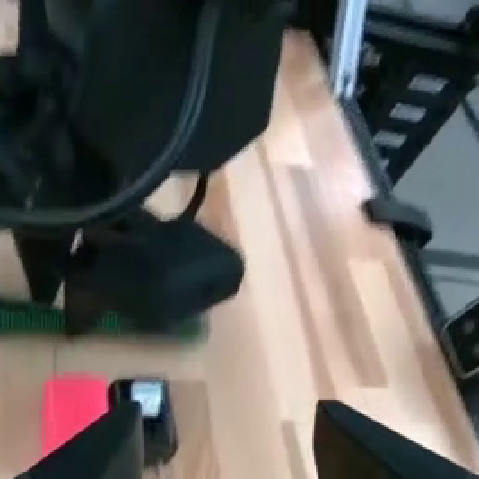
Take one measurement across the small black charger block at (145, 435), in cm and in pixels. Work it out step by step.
Real span: about 4.5 cm
Edges: (137, 380), (151, 467)
Span in the image = sqrt((151 - 137)^2 + (467 - 380)^2) = 88 px
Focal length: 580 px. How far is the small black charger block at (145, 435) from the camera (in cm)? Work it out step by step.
Depth = focal length * real span / span in the image = 580 * 4.5 / 88 = 29.7 cm
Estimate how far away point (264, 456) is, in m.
0.336
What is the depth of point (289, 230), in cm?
45.7
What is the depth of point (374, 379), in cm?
39.3
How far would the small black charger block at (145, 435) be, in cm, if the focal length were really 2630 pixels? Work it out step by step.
Depth = focal length * real span / span in the image = 2630 * 4.5 / 88 = 134.5 cm
